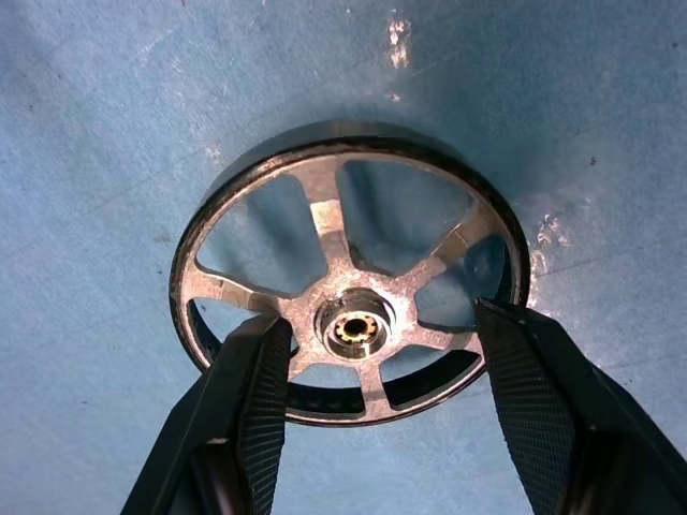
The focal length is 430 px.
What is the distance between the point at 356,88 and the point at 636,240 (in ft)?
0.264

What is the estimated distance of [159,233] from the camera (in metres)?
0.123

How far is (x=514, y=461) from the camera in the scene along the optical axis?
0.084 meters

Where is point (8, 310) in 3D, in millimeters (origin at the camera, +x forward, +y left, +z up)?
(148, 119, -16)

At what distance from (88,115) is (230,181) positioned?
0.047 meters

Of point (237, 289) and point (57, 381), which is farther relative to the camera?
point (57, 381)

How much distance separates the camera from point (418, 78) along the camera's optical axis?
0.095 metres

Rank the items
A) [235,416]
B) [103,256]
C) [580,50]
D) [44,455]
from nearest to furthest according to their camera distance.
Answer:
[235,416] → [580,50] → [103,256] → [44,455]

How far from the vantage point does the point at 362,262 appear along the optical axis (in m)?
0.106

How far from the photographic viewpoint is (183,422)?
6.6 cm

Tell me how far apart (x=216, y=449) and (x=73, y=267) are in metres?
0.103

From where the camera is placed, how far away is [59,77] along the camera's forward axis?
100 millimetres

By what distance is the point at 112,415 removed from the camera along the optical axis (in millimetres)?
170

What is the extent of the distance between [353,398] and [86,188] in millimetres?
99

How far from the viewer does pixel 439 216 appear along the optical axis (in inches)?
4.29

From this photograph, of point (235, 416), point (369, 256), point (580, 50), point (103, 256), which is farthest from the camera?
point (103, 256)

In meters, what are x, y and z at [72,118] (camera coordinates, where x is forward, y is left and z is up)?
(0.106, 0.069, 0.038)

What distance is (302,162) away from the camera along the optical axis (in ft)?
0.286

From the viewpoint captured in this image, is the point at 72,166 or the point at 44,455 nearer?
the point at 72,166

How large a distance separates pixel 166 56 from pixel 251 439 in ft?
0.281

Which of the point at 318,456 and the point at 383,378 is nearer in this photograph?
the point at 383,378

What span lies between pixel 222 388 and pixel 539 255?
8.8cm

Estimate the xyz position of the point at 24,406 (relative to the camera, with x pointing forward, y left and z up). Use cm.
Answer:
(17.7, 13.6, -6.0)
